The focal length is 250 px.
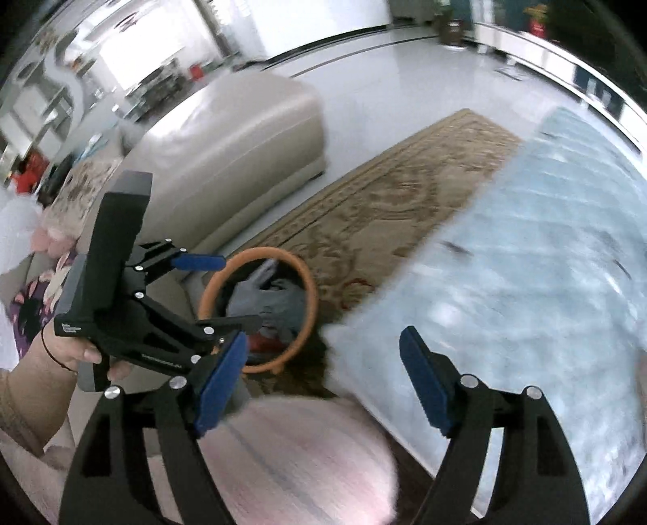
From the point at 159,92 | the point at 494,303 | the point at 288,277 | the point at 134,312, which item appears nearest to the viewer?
the point at 134,312

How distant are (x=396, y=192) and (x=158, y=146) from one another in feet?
2.906

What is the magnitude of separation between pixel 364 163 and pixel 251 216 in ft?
1.603

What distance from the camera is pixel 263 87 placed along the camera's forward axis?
0.679 m

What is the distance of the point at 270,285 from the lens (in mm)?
527

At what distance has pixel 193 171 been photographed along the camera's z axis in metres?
0.569

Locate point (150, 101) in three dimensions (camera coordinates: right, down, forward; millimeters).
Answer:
(-2931, -2823, 2695)

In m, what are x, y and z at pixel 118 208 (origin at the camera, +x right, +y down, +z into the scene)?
(-0.106, -0.031, 0.092)

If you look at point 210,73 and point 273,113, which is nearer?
point 273,113

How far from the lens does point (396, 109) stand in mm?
1106

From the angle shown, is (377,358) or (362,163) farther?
(362,163)

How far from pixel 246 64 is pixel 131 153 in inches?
112.99

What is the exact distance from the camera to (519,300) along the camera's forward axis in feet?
0.521

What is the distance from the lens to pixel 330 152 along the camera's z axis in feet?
3.394

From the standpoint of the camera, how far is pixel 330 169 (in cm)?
96.7

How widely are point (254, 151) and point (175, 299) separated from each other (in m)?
0.515

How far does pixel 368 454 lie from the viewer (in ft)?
0.481

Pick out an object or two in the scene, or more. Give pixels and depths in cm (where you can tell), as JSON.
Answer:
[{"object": "pale blue-white cloth", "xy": [546, 263]}, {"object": "cream sofa", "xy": [243, 133], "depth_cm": 58.3}]
